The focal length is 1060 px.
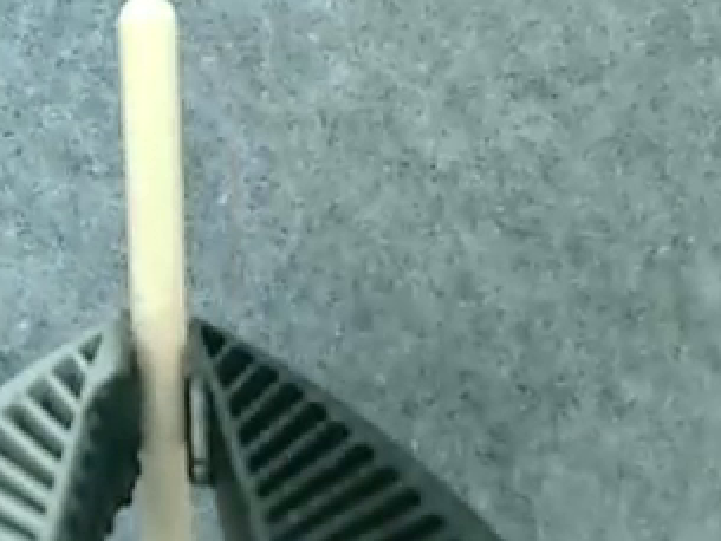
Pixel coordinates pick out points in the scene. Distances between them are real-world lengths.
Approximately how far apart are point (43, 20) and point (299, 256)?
2.80 inches

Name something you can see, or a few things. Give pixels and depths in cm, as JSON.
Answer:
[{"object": "grey tabletop", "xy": [651, 1], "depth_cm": 24.5}, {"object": "chopstick", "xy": [147, 213], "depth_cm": 12.2}]

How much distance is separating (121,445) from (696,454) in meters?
0.155

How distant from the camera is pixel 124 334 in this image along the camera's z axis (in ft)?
0.409

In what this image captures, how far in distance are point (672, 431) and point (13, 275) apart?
14.2cm

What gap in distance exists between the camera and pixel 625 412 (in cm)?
23.4

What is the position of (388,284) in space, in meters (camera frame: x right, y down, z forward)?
(0.006, 0.003, 0.223)

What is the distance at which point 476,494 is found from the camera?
22.4 cm

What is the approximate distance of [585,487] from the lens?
22.9cm

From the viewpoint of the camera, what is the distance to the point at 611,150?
0.786 ft

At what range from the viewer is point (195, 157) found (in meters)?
0.216

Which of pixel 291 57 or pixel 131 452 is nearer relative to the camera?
pixel 131 452

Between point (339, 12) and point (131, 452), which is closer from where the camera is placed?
point (131, 452)

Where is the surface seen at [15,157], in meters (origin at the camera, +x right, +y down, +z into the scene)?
(-0.069, -0.023, 0.207)

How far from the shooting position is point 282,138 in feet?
0.722

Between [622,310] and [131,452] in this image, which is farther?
[622,310]

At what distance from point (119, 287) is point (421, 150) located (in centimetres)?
7.0

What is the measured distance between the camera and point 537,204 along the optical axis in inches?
9.19
